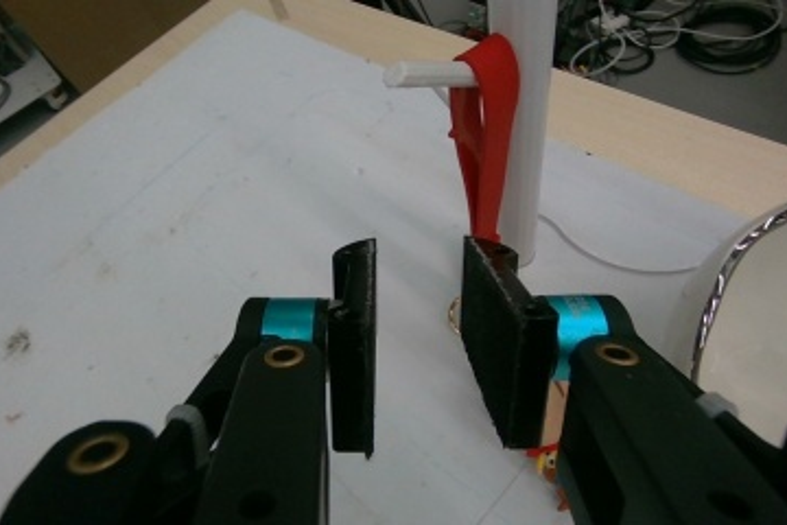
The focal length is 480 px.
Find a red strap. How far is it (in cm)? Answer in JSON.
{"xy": [495, 57], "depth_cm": 14.7}
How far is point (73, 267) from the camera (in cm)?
34.7
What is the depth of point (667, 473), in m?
0.049
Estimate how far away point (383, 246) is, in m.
0.294
